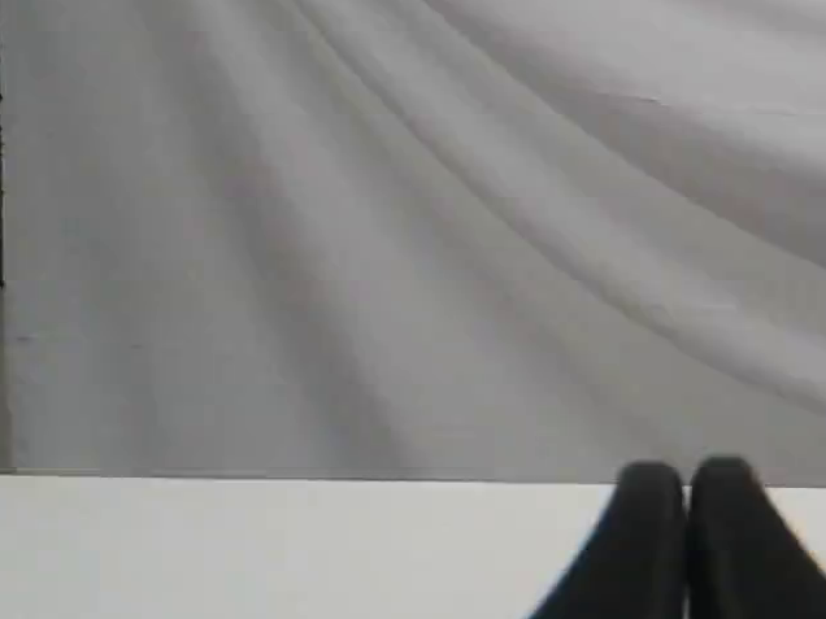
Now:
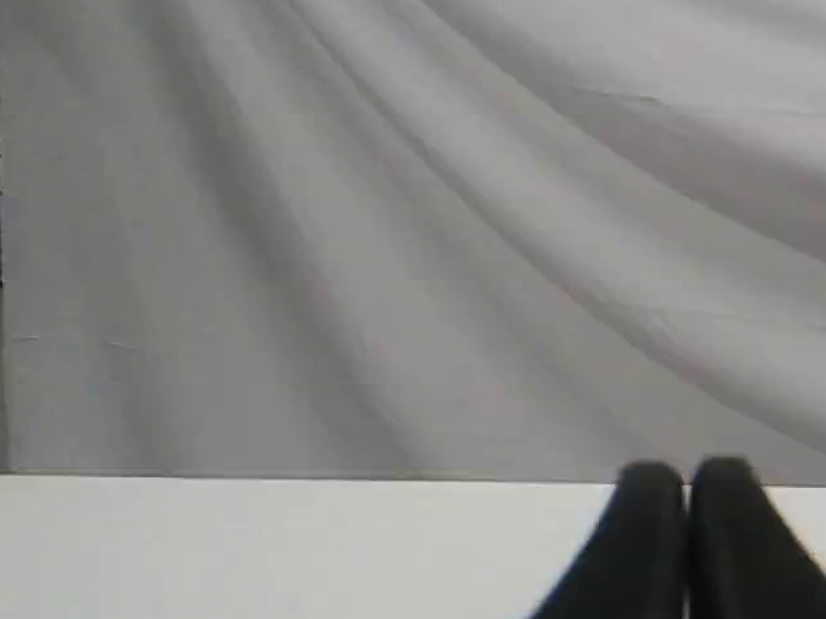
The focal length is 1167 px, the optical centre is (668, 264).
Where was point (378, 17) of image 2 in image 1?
[379, 17]
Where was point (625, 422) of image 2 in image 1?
[635, 420]
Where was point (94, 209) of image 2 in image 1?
[95, 209]
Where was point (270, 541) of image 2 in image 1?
[270, 541]
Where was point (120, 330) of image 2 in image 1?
[121, 330]
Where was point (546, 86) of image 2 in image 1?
[547, 86]
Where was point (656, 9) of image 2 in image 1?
[657, 9]
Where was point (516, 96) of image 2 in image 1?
[517, 96]
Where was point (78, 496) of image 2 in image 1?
[78, 495]
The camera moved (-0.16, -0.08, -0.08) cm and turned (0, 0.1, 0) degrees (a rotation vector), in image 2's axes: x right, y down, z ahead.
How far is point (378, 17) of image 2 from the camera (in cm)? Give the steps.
Match in image 1: (379, 17)
Lens distortion: small
Corrected for the turn = (379, 17) rotated by (0, -0.1, 0) degrees = (377, 17)
Shift in x = 377 - 378 = -1 px, too small to triangulate
Depth by eye: about 122.3 cm
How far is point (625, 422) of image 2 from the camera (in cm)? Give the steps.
Match in image 1: (635, 420)
Lens distortion: small
Corrected for the turn = (635, 420) rotated by (0, -0.1, 0) degrees = (633, 420)
Shift in x = 633 - 625 = 8 px, too small to triangulate
Depth by eye: about 128.7 cm
